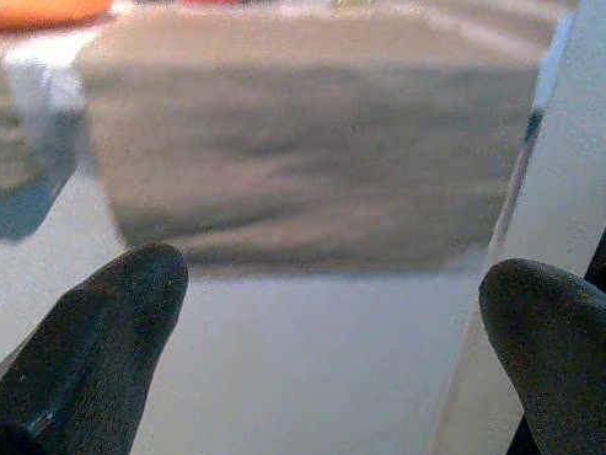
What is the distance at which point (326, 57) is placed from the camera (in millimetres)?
324

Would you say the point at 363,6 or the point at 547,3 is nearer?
the point at 547,3

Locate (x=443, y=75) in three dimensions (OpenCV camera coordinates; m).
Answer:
(0.093, -0.101, 0.335)

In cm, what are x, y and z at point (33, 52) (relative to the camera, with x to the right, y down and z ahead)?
(-16.9, -11.0, 31.2)

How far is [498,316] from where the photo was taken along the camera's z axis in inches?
3.88

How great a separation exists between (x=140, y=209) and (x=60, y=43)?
0.401ft

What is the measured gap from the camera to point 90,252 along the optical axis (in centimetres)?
39.3

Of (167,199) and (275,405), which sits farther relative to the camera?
(275,405)

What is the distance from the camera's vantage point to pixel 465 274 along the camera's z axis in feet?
1.435

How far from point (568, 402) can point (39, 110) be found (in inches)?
13.23

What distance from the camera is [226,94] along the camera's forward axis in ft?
1.059

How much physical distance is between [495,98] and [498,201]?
8.4cm

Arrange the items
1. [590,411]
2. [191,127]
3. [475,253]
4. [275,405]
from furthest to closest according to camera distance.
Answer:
1. [275,405]
2. [475,253]
3. [191,127]
4. [590,411]

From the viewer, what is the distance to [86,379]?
63mm

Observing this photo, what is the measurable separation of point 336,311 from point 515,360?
359 millimetres

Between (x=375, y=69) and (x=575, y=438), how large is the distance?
0.288 meters

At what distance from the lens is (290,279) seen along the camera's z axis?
0.423m

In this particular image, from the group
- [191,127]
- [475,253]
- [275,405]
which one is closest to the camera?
[191,127]

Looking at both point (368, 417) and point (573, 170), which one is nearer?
point (573, 170)

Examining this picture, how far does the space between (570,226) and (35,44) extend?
42.8 cm

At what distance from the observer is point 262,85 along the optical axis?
32.4 centimetres

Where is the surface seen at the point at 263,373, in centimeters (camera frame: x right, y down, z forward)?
(-3.8, 14.2, 48.4)

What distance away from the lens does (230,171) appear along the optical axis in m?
0.348
